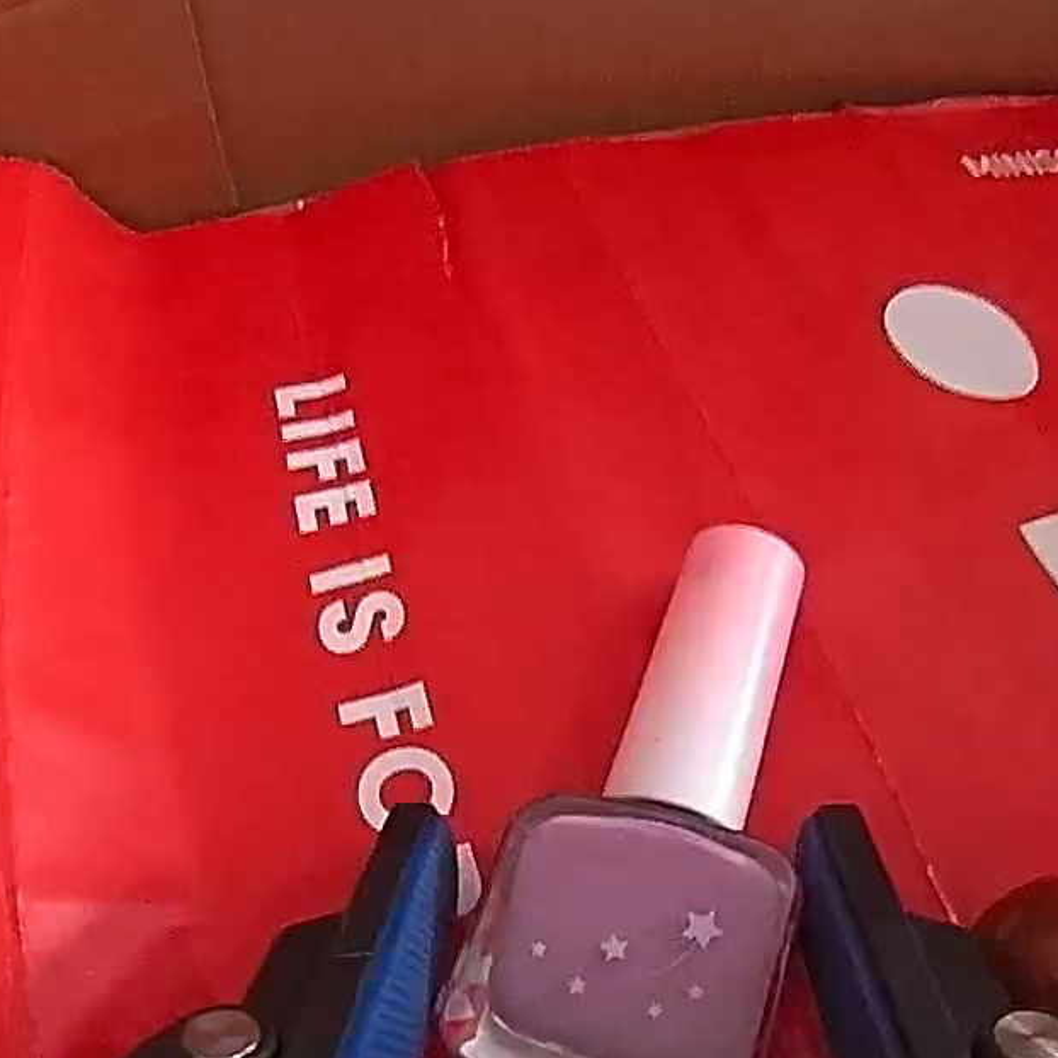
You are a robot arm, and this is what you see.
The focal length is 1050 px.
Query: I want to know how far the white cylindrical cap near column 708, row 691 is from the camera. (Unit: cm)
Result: 12.6
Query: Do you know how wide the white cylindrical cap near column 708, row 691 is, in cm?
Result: 1.6
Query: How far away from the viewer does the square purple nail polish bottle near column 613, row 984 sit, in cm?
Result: 10.2
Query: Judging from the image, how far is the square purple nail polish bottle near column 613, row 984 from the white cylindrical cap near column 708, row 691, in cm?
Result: 3.8
